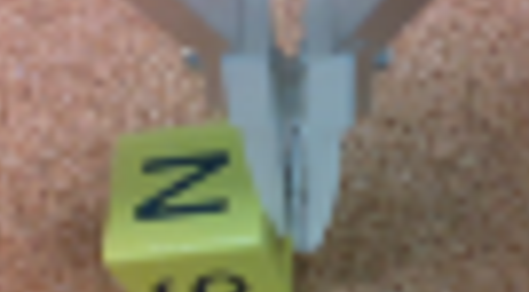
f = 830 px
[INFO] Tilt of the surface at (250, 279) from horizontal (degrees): 88 degrees
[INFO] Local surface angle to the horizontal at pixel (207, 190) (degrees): 4 degrees
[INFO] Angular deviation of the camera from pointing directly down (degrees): 36 degrees
